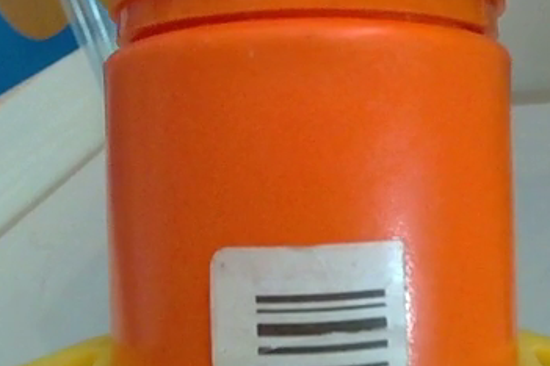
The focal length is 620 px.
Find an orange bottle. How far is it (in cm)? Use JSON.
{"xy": [311, 108], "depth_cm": 5.9}
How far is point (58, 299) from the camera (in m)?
0.53
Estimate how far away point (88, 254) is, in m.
0.58
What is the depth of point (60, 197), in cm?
71.4
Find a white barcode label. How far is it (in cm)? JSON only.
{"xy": [306, 319], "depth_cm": 6.0}
